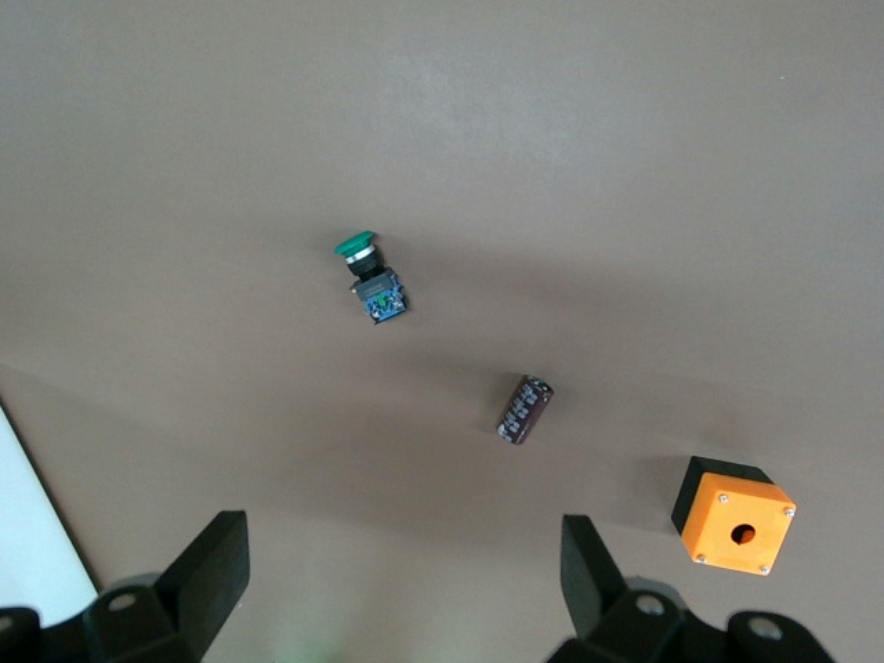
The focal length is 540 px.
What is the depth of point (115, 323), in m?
0.53
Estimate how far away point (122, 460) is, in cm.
57.9
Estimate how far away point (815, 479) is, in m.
0.52
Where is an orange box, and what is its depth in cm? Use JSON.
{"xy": [735, 514], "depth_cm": 47.2}
